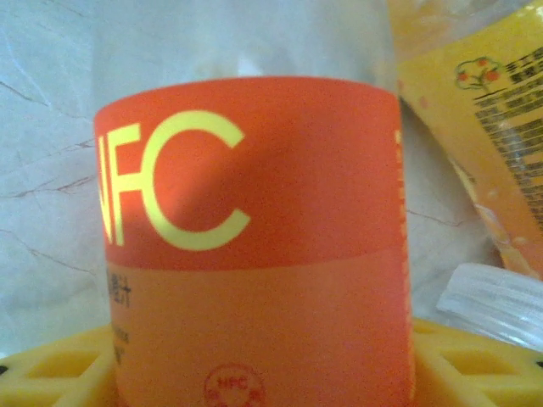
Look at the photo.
1. Checking: how far is the orange-labelled NFC bottle seen at <255, 238> from my camera right now? Use a full sentence.
Along the camera's viewing axis, the orange-labelled NFC bottle seen at <255, 238> is 0.046 m out.
2. If I'm looking through this camera, how far away is the surface at <489, 40>? Use a full sentence.
Measured from the camera, the surface at <489, 40> is 0.069 m away.
3. Check whether the distance from the camera to the surface at <315, 318> exceeds 0.1 m.
no
4. How far off is the surface at <29, 236> from whoever took this picture? Use a full sentence.
From where the picture was taken, the surface at <29, 236> is about 0.081 m away.
5. Farther one, the surface at <247, 86> or the surface at <528, 357>? Use a full sentence.
Measured from the camera, the farther of the surface at <247, 86> and the surface at <528, 357> is the surface at <528, 357>.
6. From this vantage point, how far off is the surface at <174, 367>? Use a full sentence.
Looking through the camera, the surface at <174, 367> is about 0.049 m away.
7. Where along the depth axis is the surface at <113, 79>, counting from the camera? Use a full sentence.
The surface at <113, 79> lies at roughly 0.086 m from the camera.
8. Give an estimate of the distance between the orange-labelled NFC bottle seen at <255, 238> and the surface at <29, 236>. Use a full sentence.
The distance separating the orange-labelled NFC bottle seen at <255, 238> and the surface at <29, 236> is roughly 0.067 m.
